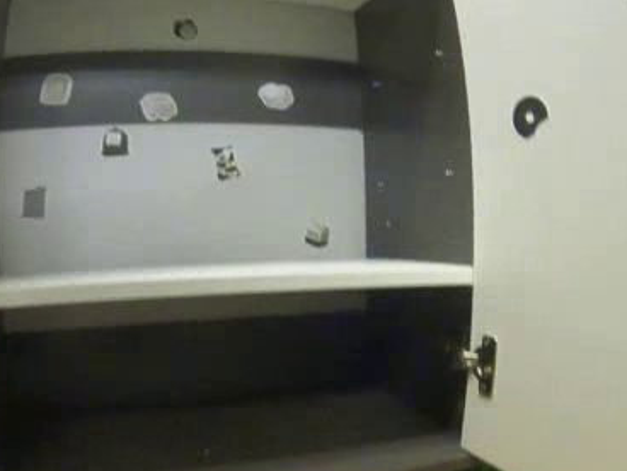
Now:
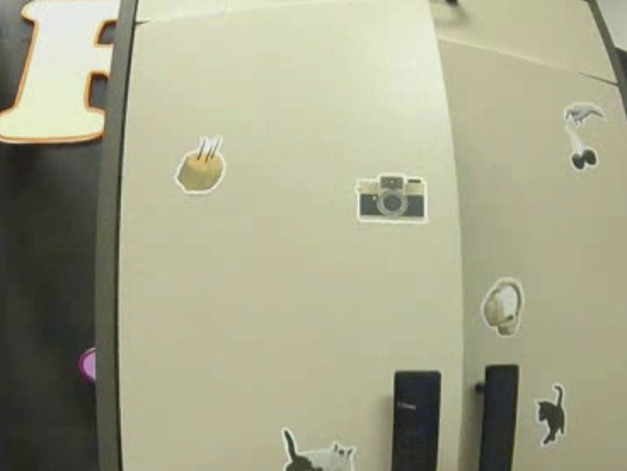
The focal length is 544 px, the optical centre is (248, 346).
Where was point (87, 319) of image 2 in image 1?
out of view
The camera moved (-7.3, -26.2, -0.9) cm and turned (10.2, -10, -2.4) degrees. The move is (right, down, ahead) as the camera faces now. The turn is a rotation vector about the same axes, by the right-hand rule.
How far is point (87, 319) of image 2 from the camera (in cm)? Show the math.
Same point in image 1: out of view, so can't triangulate
Depth by eye ≈ 74.1 cm
